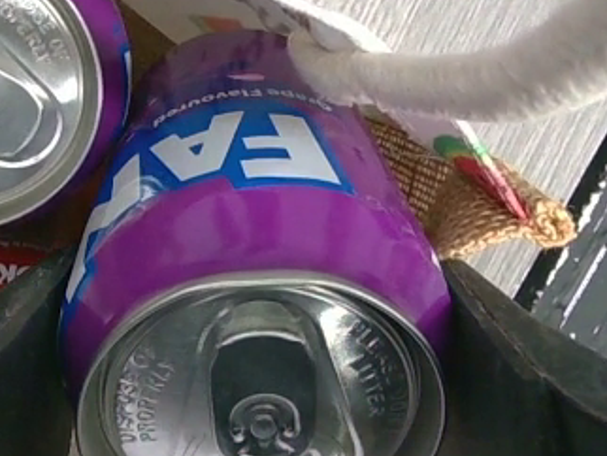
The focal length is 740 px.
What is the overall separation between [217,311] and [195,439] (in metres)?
0.022

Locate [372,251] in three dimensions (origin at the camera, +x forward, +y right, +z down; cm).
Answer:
(10.6, 1.0, 0.3)

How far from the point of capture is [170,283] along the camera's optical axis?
0.100m

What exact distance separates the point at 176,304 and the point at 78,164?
52mm

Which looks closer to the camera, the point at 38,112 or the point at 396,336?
the point at 396,336

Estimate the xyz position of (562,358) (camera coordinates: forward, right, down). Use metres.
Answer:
(0.096, 0.033, 0.017)

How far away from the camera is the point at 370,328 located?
0.107 metres

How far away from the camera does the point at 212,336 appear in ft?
0.343

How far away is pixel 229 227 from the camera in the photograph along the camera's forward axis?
0.338 ft

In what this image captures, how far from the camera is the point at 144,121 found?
0.468 ft

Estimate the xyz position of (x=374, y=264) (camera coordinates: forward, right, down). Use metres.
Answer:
(0.105, 0.010, 0.005)

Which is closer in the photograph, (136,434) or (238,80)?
(136,434)

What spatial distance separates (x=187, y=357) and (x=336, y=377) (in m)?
0.022

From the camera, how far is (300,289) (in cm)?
10.2

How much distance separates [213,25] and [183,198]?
0.082 meters

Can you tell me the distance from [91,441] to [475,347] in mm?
58

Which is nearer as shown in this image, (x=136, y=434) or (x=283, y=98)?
(x=136, y=434)

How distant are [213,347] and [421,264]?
3.3 cm

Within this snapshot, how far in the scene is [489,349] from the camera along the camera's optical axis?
0.336ft

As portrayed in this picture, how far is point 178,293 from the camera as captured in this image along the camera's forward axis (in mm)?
98

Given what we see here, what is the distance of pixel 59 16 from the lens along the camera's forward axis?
129 millimetres
